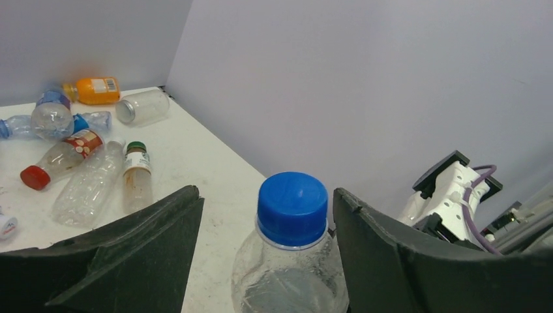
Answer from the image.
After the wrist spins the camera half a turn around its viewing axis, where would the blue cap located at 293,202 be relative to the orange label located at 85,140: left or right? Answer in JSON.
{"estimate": "left"}
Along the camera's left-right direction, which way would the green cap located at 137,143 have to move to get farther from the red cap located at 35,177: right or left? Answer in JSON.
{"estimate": "right"}
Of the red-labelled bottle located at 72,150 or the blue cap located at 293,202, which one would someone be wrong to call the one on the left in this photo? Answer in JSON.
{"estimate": "the blue cap"}
